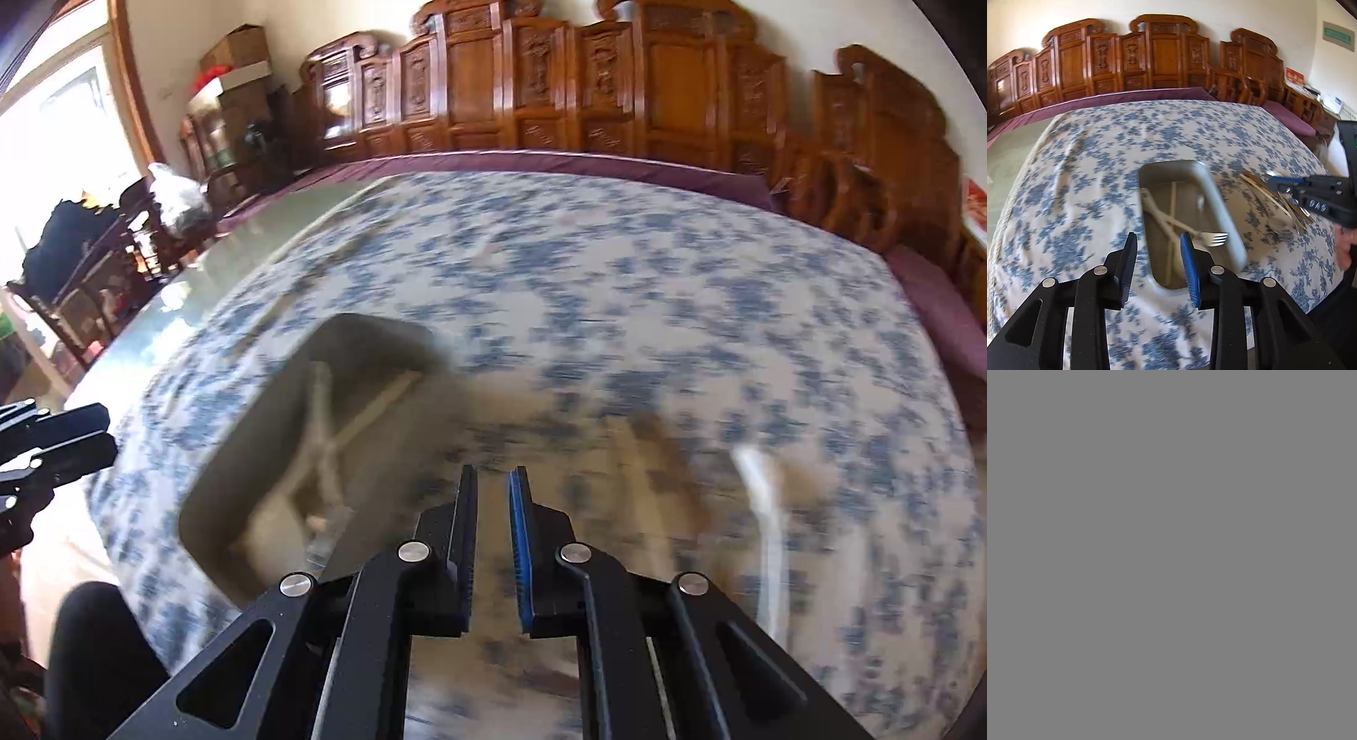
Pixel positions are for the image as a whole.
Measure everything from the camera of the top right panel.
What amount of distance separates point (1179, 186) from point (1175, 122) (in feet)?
0.933

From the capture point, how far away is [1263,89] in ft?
2.592

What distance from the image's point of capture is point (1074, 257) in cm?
22.5

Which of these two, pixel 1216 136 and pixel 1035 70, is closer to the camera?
pixel 1216 136

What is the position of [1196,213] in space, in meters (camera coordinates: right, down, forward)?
(0.042, 0.049, 0.299)

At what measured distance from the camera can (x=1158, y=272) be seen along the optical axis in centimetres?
22.3

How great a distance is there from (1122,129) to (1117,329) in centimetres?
49.0

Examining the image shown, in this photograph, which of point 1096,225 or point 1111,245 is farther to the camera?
point 1096,225

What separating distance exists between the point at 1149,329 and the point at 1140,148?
379mm

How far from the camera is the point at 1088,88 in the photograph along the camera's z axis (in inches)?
42.27

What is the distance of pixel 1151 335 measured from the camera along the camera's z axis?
0.161 meters

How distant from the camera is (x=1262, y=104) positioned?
85.1 centimetres

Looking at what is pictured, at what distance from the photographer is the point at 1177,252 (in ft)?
0.817

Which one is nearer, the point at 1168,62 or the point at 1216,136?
the point at 1216,136

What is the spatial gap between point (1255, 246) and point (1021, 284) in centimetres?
40.2

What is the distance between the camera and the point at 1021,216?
0.850 feet

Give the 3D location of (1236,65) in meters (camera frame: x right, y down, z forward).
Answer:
(0.569, -1.021, 1.168)
